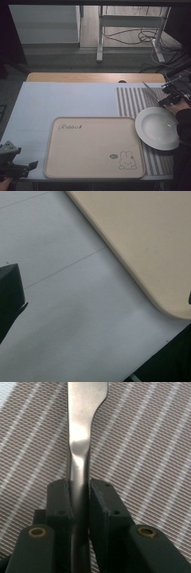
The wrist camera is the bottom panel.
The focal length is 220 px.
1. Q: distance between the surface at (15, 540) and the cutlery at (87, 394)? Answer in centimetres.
8.3 centimetres
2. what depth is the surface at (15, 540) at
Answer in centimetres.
11.3 centimetres
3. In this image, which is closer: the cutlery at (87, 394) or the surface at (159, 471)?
the cutlery at (87, 394)
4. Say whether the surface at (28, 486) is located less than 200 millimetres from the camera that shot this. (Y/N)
Y
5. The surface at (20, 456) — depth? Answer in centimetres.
12.2 centimetres
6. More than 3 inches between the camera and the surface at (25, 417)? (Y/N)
Y
